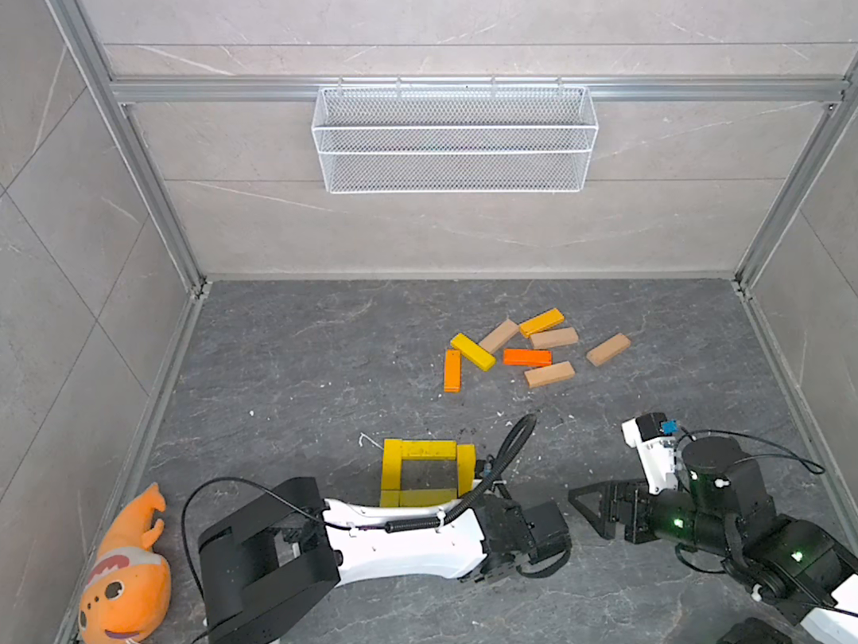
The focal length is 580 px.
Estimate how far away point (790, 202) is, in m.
1.094
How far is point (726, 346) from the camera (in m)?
1.128
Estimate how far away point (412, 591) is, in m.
0.835
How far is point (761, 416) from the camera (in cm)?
102.8
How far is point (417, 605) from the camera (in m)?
0.823
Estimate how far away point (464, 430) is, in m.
1.005
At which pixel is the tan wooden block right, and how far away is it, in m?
(601, 353), 1.099 m
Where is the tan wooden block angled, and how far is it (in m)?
(498, 337), 1.126 m
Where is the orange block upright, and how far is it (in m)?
(452, 358), 1.084 m
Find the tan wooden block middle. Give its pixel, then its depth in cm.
(567, 336), 112.8 cm
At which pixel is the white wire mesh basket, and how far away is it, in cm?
(366, 147), 89.8 cm
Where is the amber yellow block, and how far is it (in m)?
(553, 317), 1.154 m
